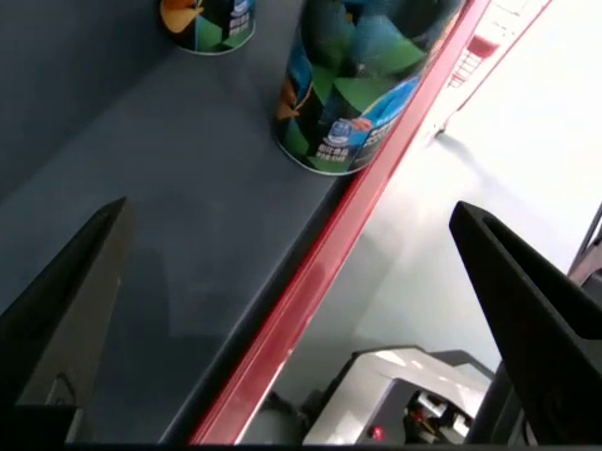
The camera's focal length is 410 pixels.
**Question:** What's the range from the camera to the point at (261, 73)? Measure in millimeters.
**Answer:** 270 mm

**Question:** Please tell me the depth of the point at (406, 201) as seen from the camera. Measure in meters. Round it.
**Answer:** 1.43 m

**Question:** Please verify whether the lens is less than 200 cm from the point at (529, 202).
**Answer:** yes

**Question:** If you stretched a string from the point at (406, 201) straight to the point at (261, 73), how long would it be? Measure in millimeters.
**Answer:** 1220 mm

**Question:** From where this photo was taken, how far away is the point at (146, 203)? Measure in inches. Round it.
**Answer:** 8 in

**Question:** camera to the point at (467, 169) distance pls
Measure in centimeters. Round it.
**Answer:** 156 cm

